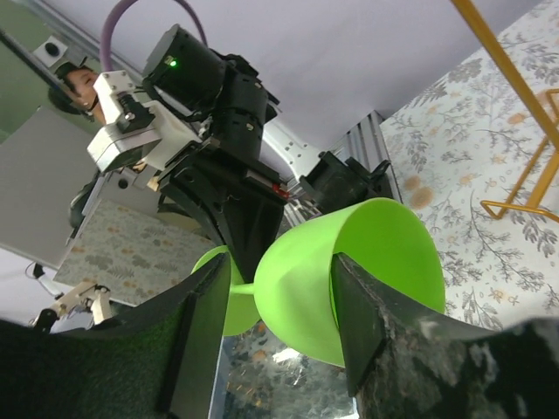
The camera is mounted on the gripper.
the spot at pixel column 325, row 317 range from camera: 5.5 in
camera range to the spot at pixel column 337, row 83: 28.6 in
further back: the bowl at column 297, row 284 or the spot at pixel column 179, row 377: the bowl at column 297, row 284
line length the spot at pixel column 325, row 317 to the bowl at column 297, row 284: 0.8 in
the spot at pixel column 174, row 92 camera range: 12.0 in
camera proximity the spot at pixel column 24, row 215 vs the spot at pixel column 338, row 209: the spot at pixel column 338, row 209
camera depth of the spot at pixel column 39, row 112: 85.3 in
